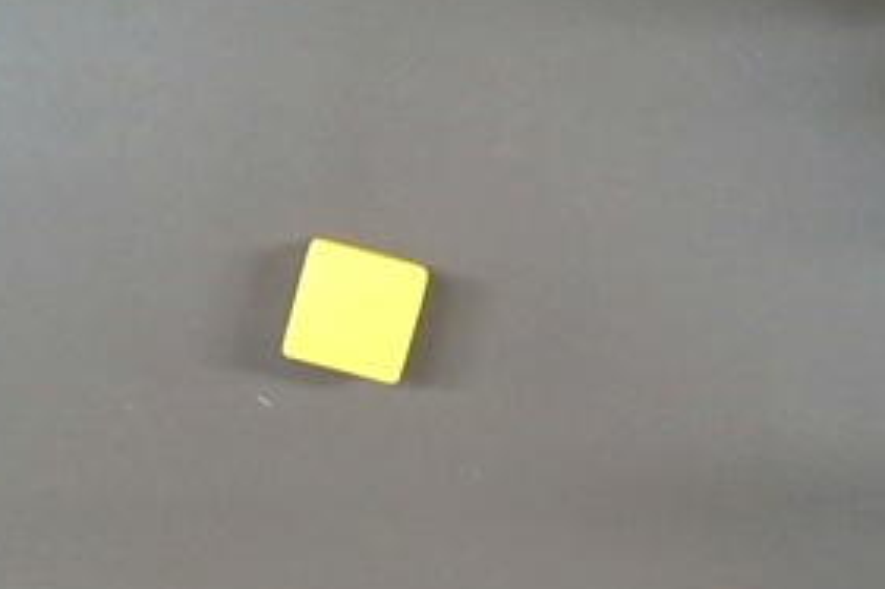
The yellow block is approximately 0.049 m in width.
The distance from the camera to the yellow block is 0.497 m.
